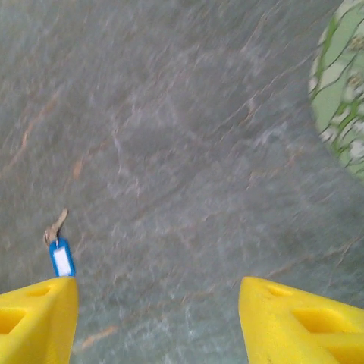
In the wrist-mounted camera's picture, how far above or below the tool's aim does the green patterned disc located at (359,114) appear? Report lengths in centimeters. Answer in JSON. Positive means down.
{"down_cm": -3}
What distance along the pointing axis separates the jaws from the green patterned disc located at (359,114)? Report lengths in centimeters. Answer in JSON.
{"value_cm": 12}
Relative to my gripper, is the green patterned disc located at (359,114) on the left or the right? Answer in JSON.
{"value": "right"}
